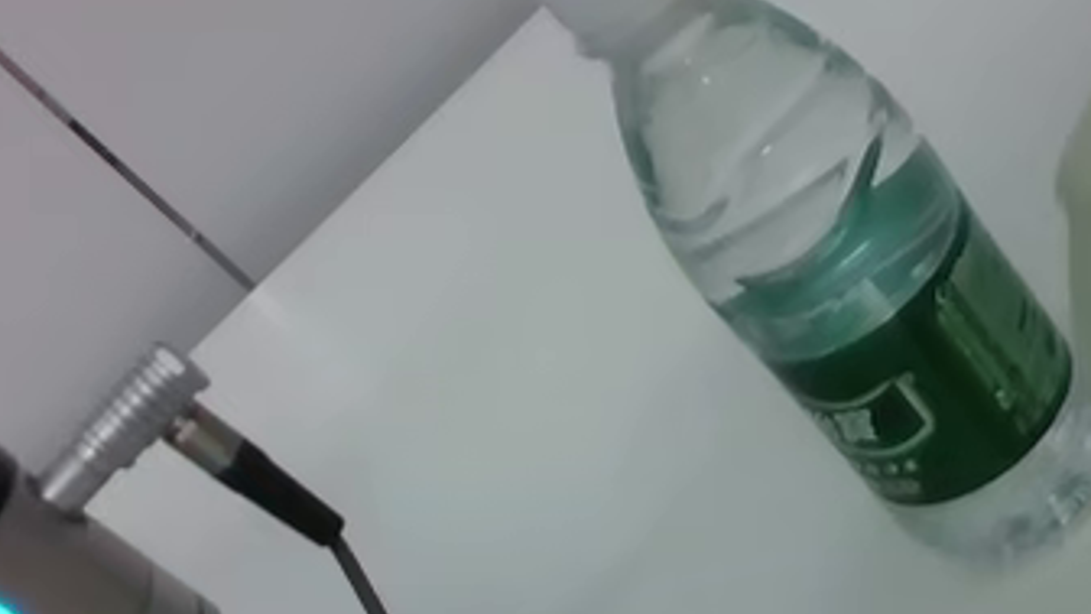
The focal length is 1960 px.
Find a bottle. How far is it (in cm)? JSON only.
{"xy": [797, 193], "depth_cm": 39.6}
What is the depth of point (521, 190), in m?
0.738
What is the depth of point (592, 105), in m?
0.748
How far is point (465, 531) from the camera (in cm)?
61.1
